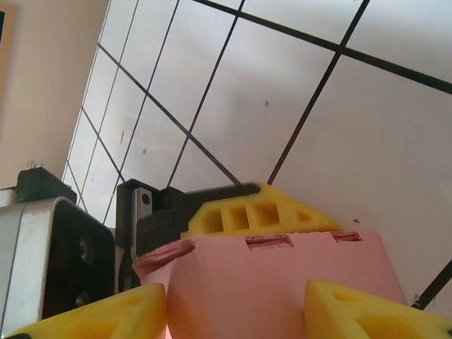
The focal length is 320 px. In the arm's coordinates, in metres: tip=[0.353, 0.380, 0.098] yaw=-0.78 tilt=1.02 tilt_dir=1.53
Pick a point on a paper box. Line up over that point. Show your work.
Paper box: pixel (269, 307)
Going straight down, the gripper lands at: (235, 299)
Gap right in the picture ≈ 0.010 m
Gap up in the picture ≈ -0.001 m
Picture right, in the arm's axes = (cos(yaw), sin(yaw)) = (cos(-0.78), sin(-0.78)) = (0.711, -0.703)
Picture up, in the arm's axes = (-sin(yaw), cos(yaw)) = (0.703, 0.711)
Move = gap right × picture right + gap up × picture up = 0.010 × (0.711, -0.703) + (-0.001) × (0.703, 0.711) = (0.006, -0.008) m
Target = tip + move = (0.353, 0.380) + (0.006, -0.008) = (0.359, 0.372) m
Length of the move = √(0.006² + (-0.008)²) = 0.010 m
Already lined up (within 0.02 m)? 0.010 < 0.02, so yes
